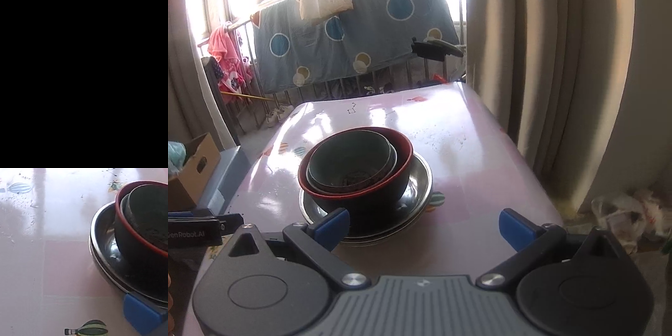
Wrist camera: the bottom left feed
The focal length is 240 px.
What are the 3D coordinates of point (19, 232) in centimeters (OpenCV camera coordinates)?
(-10.3, -3.1, 37.7)

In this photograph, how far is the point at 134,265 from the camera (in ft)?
0.94

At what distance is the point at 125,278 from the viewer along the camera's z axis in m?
0.29

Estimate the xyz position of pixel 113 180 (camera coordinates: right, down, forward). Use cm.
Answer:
(7.0, -16.2, 53.3)

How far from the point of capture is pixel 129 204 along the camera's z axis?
29.7 centimetres

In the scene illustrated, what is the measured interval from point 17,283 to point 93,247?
111 millimetres

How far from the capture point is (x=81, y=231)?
401 mm

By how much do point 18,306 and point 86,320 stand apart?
0.09m

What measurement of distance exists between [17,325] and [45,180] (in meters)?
0.33

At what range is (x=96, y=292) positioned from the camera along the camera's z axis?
1.068 feet

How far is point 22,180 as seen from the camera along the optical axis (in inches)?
18.89

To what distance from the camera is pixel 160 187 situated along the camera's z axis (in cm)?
32.8

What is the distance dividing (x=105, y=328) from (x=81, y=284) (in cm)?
7.2

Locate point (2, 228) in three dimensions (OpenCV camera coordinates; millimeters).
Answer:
(-132, -37, 375)

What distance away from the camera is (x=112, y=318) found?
0.30m

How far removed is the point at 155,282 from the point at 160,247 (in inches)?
1.91

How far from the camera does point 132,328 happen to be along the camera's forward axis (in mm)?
293
